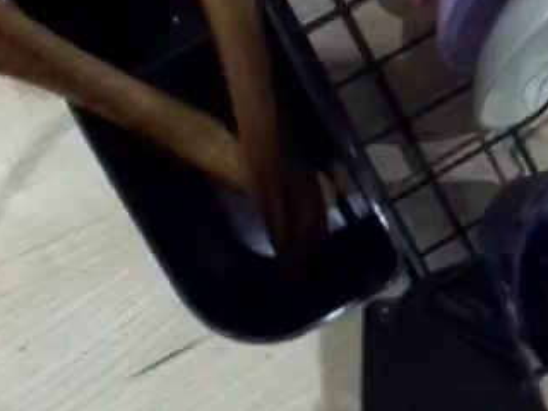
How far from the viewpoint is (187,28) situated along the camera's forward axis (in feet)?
0.87

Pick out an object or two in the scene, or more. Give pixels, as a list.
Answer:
- dark utensil holder [197,182]

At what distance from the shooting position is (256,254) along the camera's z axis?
24.4 centimetres

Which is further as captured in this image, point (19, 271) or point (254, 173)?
point (19, 271)

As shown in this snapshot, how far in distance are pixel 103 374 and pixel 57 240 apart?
0.201 feet

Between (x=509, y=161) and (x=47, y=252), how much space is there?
21.2 centimetres

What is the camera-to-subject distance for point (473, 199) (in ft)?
0.93

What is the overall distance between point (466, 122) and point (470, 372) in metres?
0.18

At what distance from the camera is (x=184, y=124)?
17.3 cm

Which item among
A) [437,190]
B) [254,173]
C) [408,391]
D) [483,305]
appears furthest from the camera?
[437,190]

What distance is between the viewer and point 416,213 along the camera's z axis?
11.15 inches

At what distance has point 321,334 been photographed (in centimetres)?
28.6

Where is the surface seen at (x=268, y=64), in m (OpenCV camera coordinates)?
(-0.001, -0.037, 0.167)

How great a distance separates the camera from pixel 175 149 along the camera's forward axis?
0.18 meters

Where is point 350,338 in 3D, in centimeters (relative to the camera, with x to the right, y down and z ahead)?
(3.6, 6.2, 28.6)

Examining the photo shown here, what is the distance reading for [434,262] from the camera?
284 millimetres

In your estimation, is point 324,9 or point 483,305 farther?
point 324,9

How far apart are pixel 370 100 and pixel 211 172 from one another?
0.388ft
